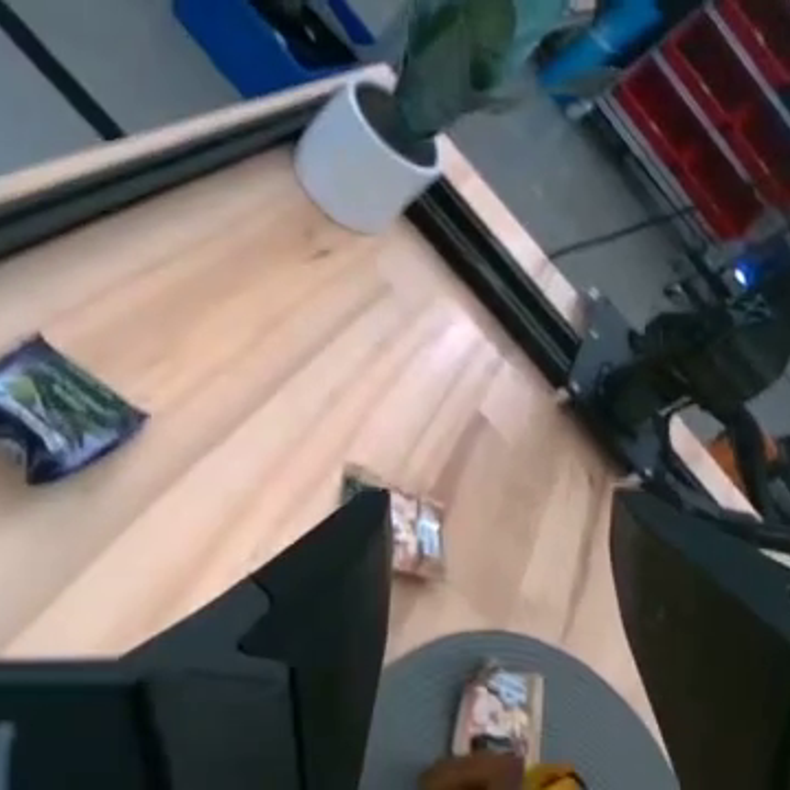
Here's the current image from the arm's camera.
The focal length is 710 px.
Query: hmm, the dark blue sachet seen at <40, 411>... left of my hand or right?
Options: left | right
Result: left
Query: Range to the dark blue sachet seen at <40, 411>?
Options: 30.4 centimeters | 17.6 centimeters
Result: 30.4 centimeters
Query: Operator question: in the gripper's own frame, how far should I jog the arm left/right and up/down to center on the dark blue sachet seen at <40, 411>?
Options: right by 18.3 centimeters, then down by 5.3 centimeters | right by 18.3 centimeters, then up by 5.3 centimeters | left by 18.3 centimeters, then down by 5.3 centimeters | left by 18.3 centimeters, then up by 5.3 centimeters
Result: left by 18.3 centimeters, then down by 5.3 centimeters
